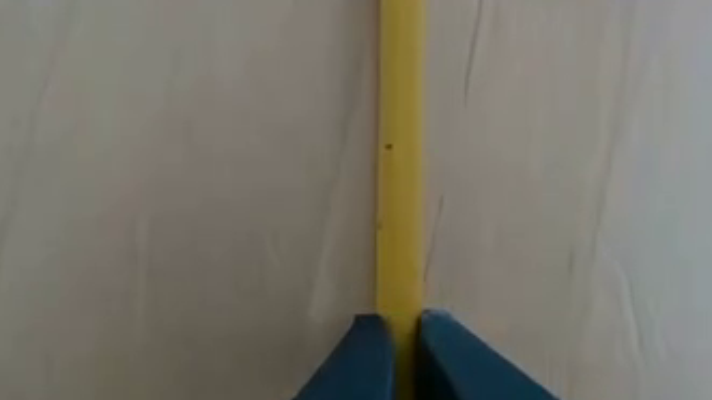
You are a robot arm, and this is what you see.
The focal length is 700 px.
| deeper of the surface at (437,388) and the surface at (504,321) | the surface at (504,321) |
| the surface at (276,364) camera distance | 0.086 metres |
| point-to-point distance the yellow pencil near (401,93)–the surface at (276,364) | 0.040 metres |
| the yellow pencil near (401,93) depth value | 0.096 metres |
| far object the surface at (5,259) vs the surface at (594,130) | the surface at (594,130) |
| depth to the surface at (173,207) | 0.086 metres |
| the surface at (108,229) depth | 0.084 metres |
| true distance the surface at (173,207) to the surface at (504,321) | 0.047 metres |
